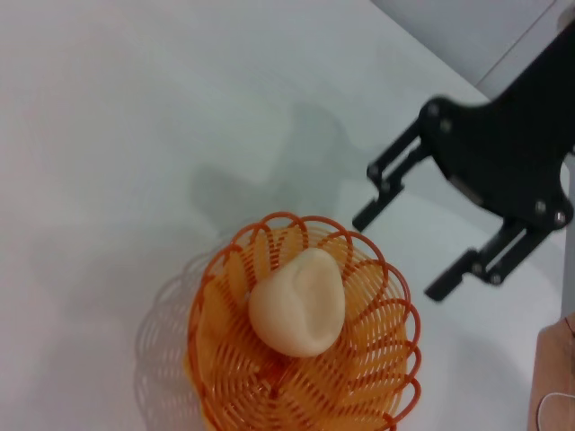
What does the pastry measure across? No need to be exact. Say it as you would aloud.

Six centimetres

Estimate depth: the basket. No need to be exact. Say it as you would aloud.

Thirty-three centimetres

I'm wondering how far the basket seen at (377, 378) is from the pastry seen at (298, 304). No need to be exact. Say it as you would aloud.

Seven centimetres

